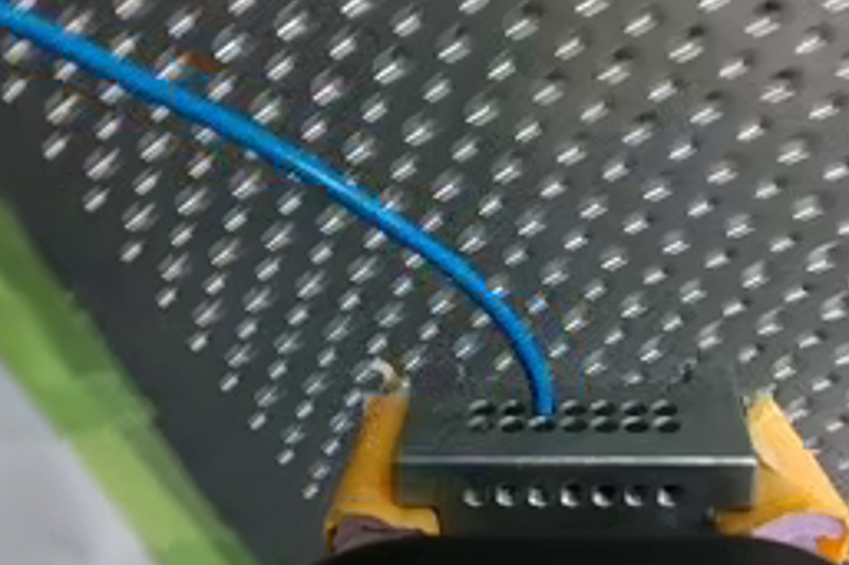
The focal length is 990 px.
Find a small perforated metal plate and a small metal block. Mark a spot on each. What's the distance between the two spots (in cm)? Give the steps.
Small perforated metal plate: pixel (811, 117), depth ≈ 27.7 cm
Small metal block: pixel (626, 467), depth ≈ 11.0 cm
Gap across the image ≈ 9.3 cm
Depth gap = 27.7 − 11.0 = 16.7 cm
Total distance = √(gap across the image² + depth gap²) = √(9.3² + 16.7²) = 19.1 cm
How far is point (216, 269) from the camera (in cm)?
33.0
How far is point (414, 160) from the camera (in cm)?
30.0
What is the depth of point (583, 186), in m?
0.297
